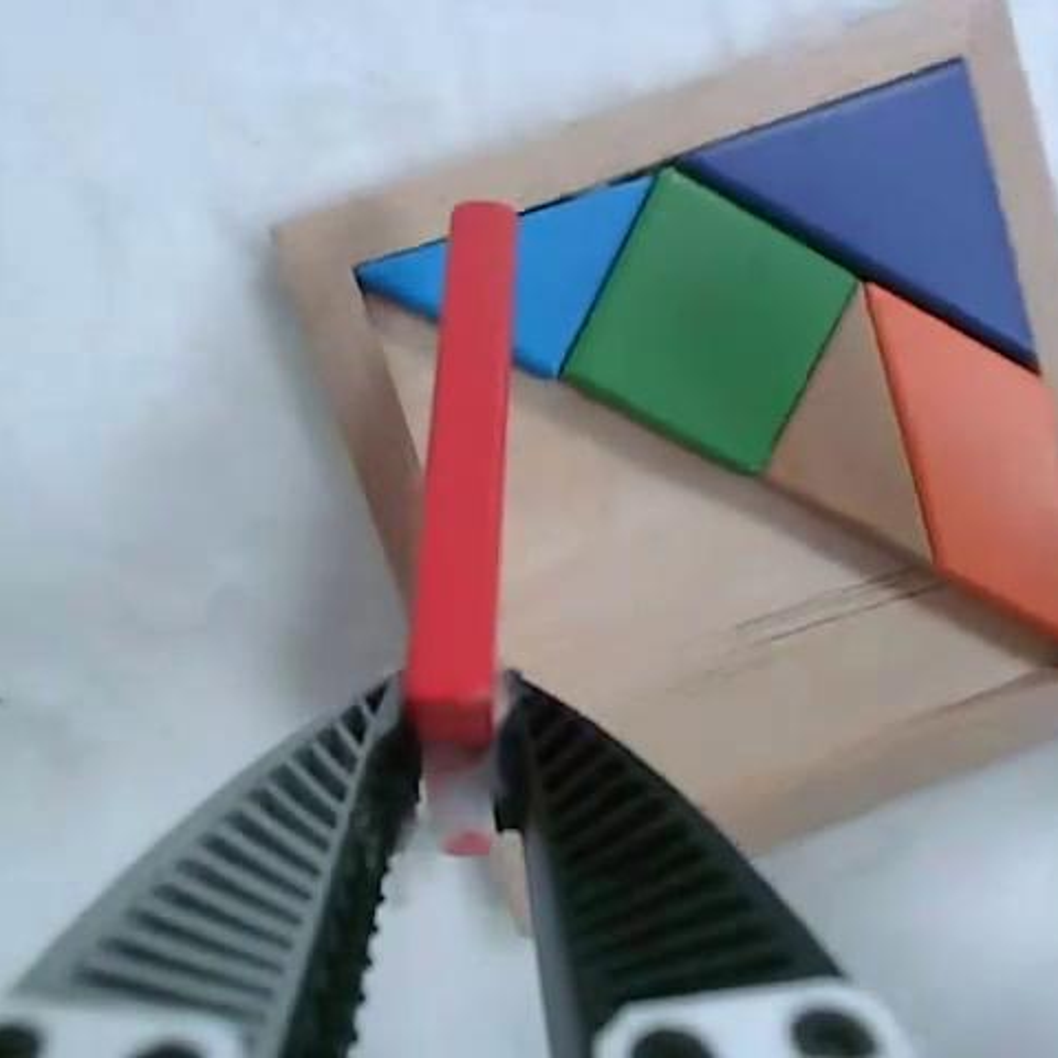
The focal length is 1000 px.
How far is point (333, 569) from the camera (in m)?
0.150
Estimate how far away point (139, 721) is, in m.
0.156
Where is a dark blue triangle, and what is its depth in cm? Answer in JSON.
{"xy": [876, 188], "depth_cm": 14.0}
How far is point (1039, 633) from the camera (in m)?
0.157
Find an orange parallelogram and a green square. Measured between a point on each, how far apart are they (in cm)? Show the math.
Orange parallelogram: pixel (986, 463), depth ≈ 14.9 cm
Green square: pixel (710, 316), depth ≈ 14.3 cm
Offset across the image ≈ 4.7 cm
Depth offset = 14.9 - 14.3 = 0.6 cm
Total distance = √(offset across the image² + depth offset²) = √(4.7² + 0.6²) = 4.7 cm
